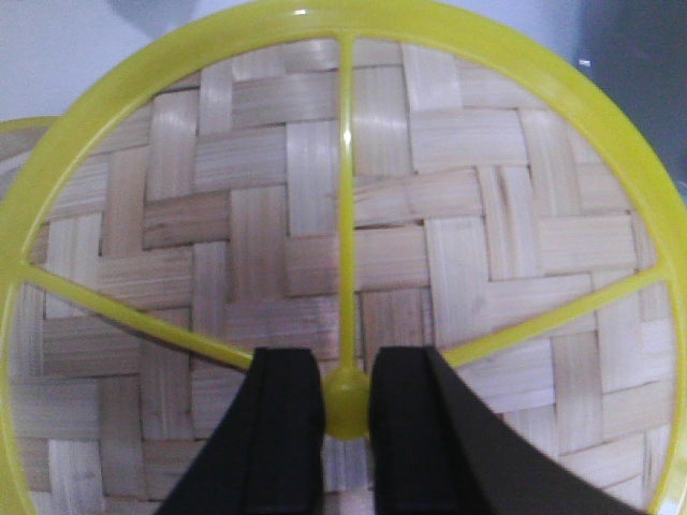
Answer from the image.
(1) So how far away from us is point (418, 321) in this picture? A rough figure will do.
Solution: Somewhere near 0.14 meters.
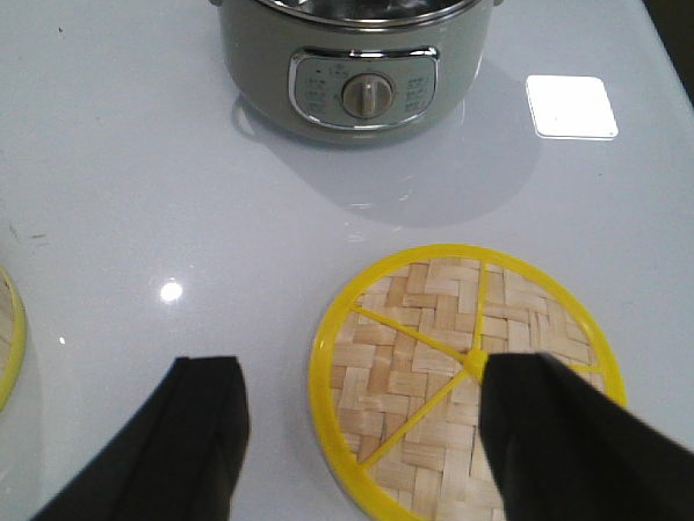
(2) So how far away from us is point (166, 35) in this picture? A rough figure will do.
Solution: Somewhere near 0.61 meters.
